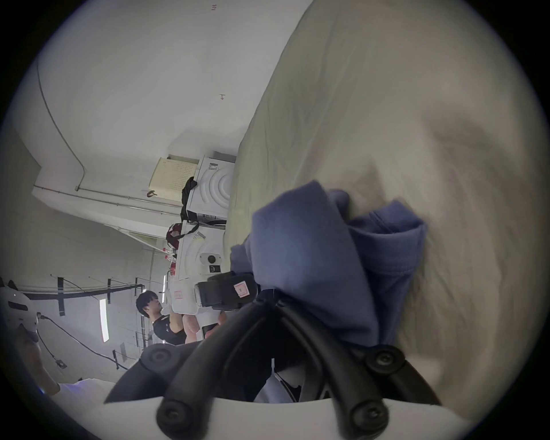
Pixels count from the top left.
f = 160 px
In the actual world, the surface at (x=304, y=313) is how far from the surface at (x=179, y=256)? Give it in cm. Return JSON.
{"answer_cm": 119}
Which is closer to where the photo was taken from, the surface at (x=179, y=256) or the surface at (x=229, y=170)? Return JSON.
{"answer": "surface at (x=179, y=256)"}
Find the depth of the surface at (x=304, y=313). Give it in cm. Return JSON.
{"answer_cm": 8}
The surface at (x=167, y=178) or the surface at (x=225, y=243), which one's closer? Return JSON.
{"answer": "surface at (x=225, y=243)"}
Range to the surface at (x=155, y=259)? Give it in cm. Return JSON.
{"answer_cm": 470}
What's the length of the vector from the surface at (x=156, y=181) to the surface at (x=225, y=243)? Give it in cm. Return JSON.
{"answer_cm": 104}
